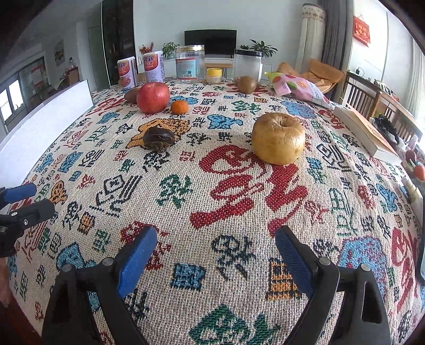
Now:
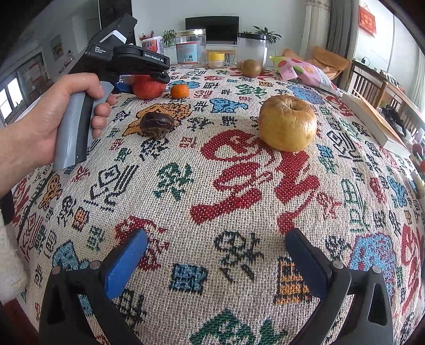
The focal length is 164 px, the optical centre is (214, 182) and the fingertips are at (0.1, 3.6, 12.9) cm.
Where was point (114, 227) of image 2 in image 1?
[120, 230]
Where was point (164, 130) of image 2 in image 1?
[165, 144]
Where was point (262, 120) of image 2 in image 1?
[255, 136]
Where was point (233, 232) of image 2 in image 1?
[228, 235]
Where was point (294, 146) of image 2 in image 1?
[284, 159]
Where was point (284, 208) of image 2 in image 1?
[274, 215]
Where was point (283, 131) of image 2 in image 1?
[274, 146]
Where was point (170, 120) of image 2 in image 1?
[171, 135]
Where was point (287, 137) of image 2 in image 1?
[277, 151]
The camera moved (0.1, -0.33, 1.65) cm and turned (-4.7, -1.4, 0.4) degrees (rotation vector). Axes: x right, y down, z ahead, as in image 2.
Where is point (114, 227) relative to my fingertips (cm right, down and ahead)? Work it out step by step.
Match in image 1: (120, 230)
Lens distortion: too large to triangulate
Depth: about 11.3 cm
Right of the camera: about -8.2 cm
Down from the camera: about 3.7 cm
From the fingertips = (right, down, depth) - fingertips = (-8.2, 3.7, 11.3) - (0.1, 3.6, 12.9) = (-8.3, 0.1, -1.6) cm
Between the fingers? no
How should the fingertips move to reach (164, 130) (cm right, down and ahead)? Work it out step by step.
Match in image 1: (165, 144)
Lens distortion: small
With the camera's turn undone = (165, 144) rotated by (4.7, 1.4, -0.4) degrees = (168, 130)
Shift in x = 168 - 164 = 4 px, too small to triangulate
Depth: about 17.0 cm
Right of the camera: about -5.6 cm
Down from the camera: about -5.8 cm
From the fingertips = (right, down, depth) - fingertips = (-5.6, -5.8, 17.0) - (0.1, 3.6, 12.9) = (-5.7, -9.4, 4.1) cm
Between the fingers? no
